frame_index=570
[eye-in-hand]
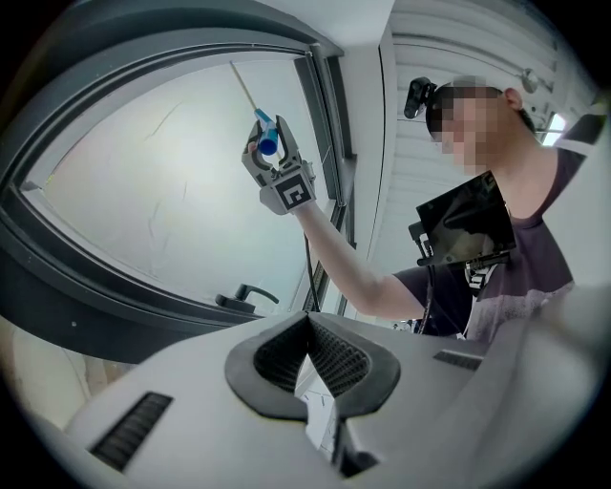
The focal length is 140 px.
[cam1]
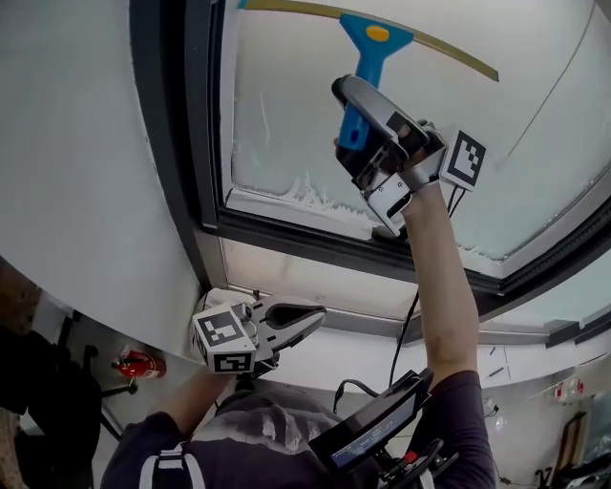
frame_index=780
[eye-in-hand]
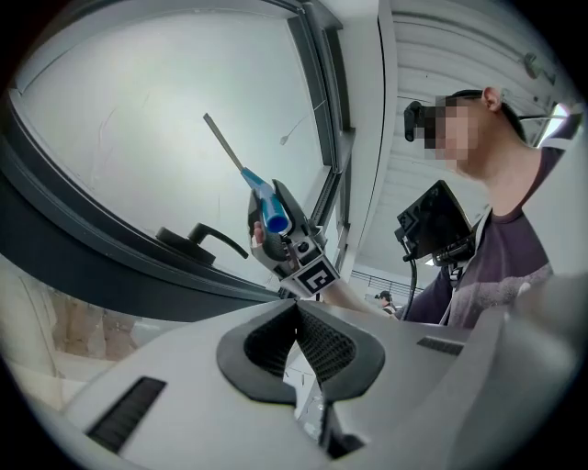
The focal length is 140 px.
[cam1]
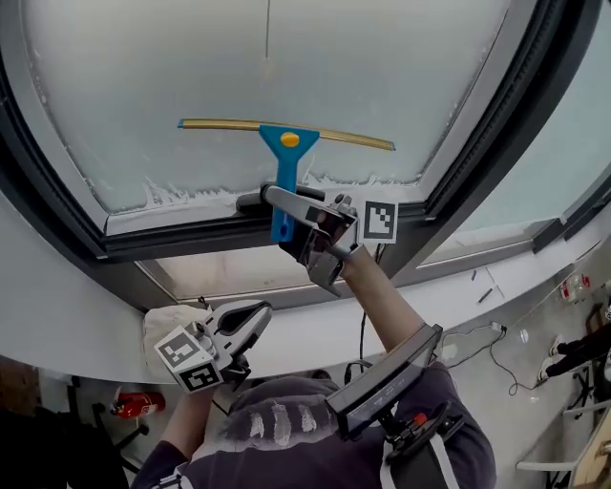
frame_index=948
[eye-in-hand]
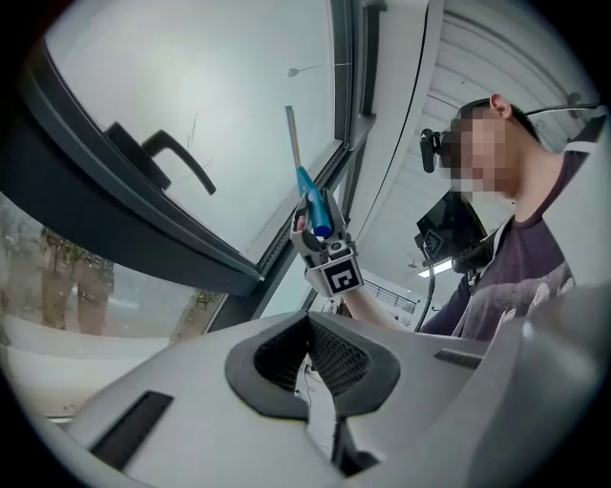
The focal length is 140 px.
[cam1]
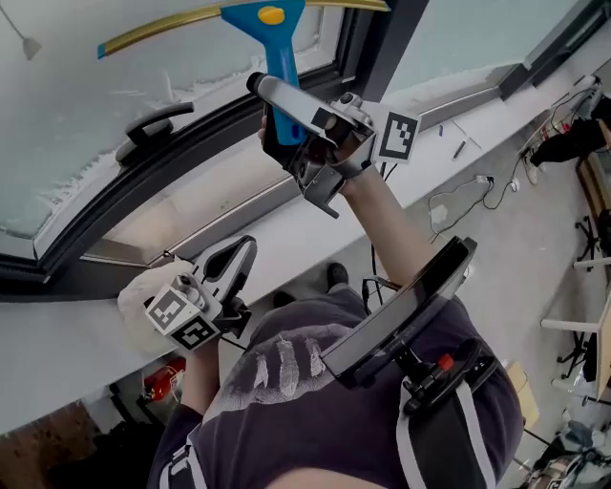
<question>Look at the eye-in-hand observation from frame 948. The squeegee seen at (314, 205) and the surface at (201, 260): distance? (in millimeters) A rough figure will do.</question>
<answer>229</answer>
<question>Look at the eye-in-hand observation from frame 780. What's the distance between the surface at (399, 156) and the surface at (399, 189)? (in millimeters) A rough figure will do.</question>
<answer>532</answer>
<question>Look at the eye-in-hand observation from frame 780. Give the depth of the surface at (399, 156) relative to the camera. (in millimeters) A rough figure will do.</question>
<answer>1290</answer>
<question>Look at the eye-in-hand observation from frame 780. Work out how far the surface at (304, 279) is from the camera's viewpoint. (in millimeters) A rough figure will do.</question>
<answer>190</answer>
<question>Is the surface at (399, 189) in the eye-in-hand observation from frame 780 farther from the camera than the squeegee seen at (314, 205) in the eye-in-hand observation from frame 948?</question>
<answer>yes</answer>
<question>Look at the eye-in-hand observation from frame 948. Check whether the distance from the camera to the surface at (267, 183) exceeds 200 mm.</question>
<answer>yes</answer>
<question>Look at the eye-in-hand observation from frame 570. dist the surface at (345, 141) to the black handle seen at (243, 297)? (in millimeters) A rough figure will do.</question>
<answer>1448</answer>
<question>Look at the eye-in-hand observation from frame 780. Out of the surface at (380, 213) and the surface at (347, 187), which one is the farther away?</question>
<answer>surface at (380, 213)</answer>
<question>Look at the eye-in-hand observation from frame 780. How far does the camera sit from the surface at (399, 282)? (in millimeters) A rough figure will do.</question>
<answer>3486</answer>
